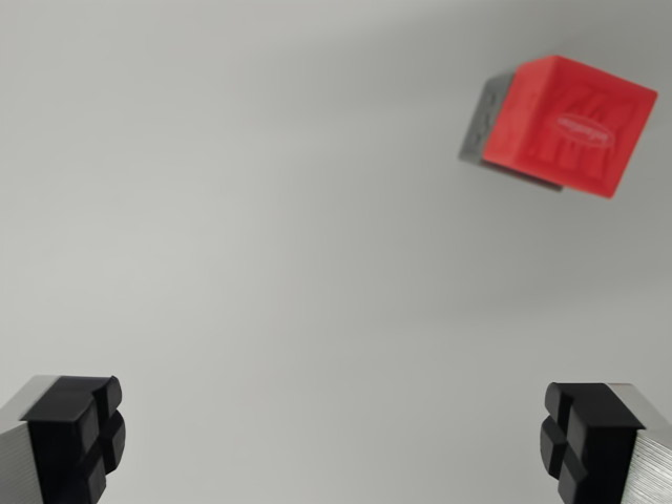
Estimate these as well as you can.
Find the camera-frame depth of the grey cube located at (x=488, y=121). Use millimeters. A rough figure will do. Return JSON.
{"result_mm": 325}
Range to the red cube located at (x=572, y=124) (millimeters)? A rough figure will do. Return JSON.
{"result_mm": 257}
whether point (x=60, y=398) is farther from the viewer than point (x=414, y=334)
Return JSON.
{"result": false}
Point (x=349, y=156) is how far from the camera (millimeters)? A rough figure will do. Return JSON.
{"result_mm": 365}
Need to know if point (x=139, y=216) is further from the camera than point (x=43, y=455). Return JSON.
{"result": true}
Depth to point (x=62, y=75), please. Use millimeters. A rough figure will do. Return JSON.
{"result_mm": 354}
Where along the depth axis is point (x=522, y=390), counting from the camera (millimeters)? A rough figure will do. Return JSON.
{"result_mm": 403}
